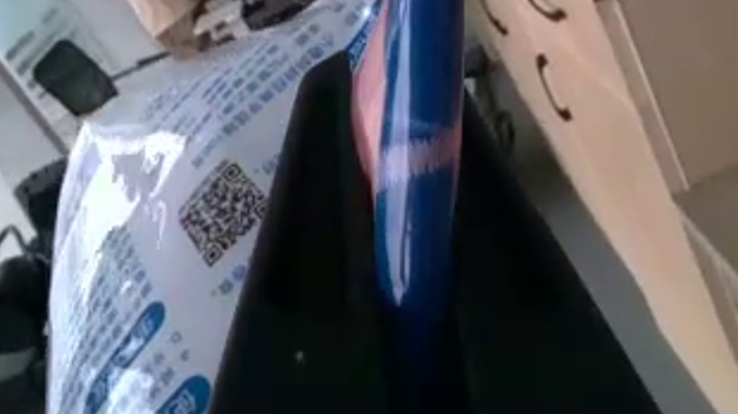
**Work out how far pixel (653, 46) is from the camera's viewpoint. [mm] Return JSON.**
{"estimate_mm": 783}

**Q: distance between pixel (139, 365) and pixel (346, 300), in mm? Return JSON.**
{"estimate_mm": 40}

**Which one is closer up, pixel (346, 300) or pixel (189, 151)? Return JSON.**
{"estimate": "pixel (346, 300)"}

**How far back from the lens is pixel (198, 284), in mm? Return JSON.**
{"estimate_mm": 109}

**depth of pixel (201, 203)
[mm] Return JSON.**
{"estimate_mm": 115}

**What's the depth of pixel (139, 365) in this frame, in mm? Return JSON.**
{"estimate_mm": 107}

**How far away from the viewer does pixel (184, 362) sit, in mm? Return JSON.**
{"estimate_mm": 105}

